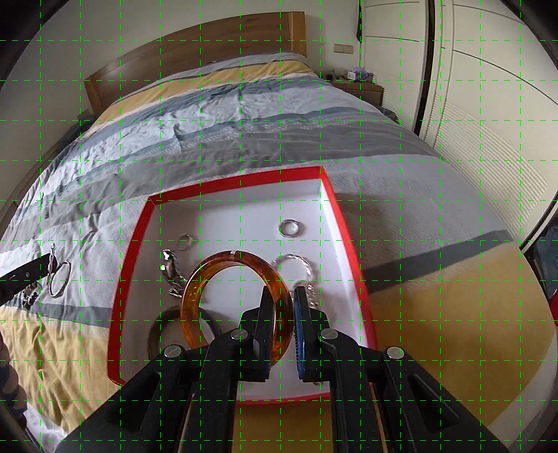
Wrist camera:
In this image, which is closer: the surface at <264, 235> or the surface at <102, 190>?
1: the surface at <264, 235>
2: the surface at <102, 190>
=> 1
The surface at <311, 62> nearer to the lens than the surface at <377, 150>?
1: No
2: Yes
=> 1
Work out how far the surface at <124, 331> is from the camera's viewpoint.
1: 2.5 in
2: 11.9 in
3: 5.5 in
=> 3
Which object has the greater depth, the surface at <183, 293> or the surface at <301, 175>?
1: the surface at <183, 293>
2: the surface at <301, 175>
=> 2
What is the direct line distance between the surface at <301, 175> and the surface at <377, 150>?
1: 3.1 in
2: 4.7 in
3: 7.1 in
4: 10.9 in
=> 3
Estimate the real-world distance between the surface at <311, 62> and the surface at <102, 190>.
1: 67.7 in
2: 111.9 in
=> 1
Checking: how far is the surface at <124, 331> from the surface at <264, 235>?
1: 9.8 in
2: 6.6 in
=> 2
